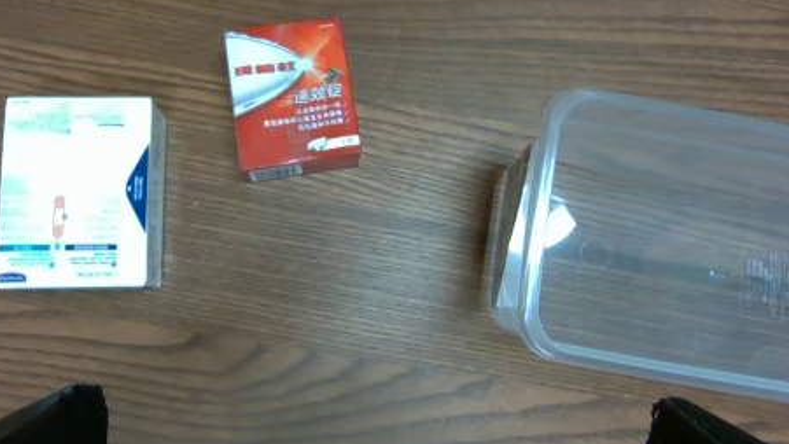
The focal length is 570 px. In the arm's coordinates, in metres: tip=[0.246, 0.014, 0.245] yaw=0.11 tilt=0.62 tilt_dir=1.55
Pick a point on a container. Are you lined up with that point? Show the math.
Container: pixel (693, 222)
Spot straight below the gripper: (333, 338)
Error right in the image ≈ 0.237 m
Error up in the image ≈ 0.075 m
Image right, in the arm's axes = (cos(yaw), sin(yaw)) = (cos(0.11), sin(0.11)) = (0.994, 0.110)
Image up, in the arm's axes = (-sin(yaw), cos(yaw)) = (-0.110, 0.994)
Move = error right × image right + error up × image up = 0.237 × (0.994, 0.110) + 0.075 × (-0.110, 0.994) = (0.227, 0.101) m
Target = tip + move = (0.246, 0.014) + (0.227, 0.101) = (0.473, 0.115) m
Length of the move = √(0.227² + 0.101²) = 0.248 m
Lined up (within 0.02 m)? 0.248 ≥ 0.02, so no
